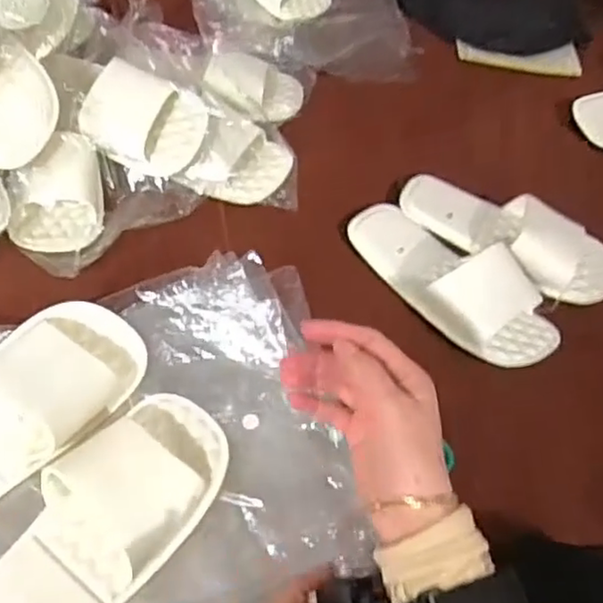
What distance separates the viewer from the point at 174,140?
692mm

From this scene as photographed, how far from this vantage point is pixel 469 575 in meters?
0.36

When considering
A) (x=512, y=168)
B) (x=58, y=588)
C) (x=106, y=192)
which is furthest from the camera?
(x=512, y=168)

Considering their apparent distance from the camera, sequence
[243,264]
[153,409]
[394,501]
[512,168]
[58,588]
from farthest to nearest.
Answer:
[512,168], [243,264], [153,409], [58,588], [394,501]

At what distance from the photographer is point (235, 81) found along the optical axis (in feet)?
2.55

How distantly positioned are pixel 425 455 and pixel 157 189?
430 millimetres

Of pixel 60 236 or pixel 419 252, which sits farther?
pixel 419 252

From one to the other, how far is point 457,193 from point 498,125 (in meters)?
0.21

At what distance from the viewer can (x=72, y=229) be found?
2.163 feet

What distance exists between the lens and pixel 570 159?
0.90 meters

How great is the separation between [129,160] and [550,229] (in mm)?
447

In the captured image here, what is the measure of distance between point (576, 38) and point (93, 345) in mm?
830

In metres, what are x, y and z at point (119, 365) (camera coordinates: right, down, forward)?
(-0.169, 0.060, 0.561)

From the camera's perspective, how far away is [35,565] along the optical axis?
447mm

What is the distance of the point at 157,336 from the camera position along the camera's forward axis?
1.894 ft

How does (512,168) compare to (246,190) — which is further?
(512,168)

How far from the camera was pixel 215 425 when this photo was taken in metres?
0.54

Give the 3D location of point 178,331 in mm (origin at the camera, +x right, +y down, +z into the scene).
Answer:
(-117, 30, 581)

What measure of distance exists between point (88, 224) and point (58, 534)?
338 millimetres

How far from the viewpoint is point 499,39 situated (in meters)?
1.04

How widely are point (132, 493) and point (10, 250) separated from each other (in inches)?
12.04

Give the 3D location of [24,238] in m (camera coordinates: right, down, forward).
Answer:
(-0.292, -0.065, 0.641)

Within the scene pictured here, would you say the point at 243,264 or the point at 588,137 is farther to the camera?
the point at 588,137
